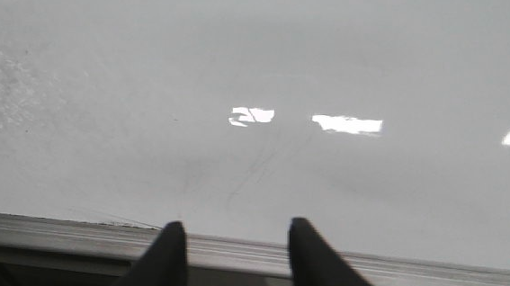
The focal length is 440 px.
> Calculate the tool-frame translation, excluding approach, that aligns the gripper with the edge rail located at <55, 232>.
left 0.112 m; down 0.085 m
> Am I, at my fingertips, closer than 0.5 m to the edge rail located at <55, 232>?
yes
